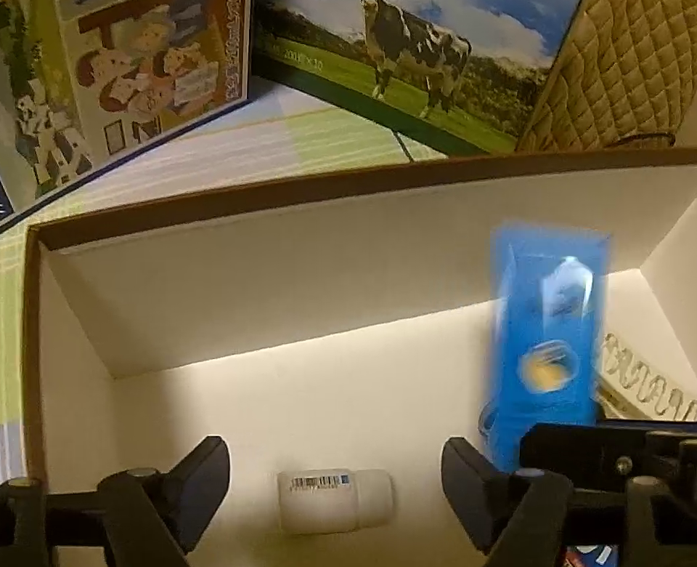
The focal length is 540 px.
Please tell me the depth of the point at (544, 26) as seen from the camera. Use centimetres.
~27.0 centimetres
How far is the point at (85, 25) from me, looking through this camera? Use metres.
~0.239 metres
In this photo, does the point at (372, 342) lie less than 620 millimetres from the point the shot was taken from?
yes
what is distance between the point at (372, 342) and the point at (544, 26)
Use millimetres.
~203 millimetres
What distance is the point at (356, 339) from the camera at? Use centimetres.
~27.9 centimetres
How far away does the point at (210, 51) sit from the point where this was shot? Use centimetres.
~31.8 centimetres
